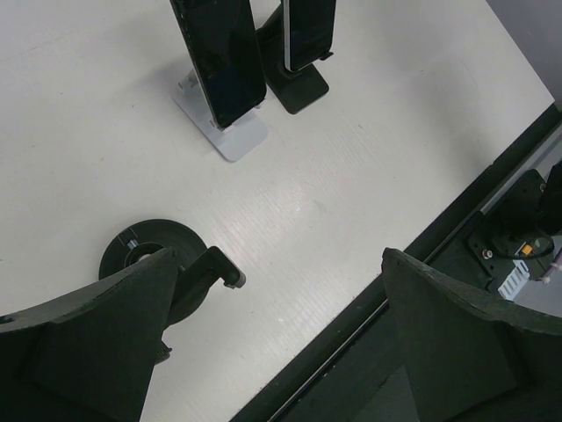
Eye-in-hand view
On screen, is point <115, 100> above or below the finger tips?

Above.

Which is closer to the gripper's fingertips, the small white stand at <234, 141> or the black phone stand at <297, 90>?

The small white stand.

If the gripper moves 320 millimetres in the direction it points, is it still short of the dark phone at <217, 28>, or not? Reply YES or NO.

NO.

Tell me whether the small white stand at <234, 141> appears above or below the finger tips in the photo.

Above.

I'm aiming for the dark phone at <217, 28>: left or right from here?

Left.

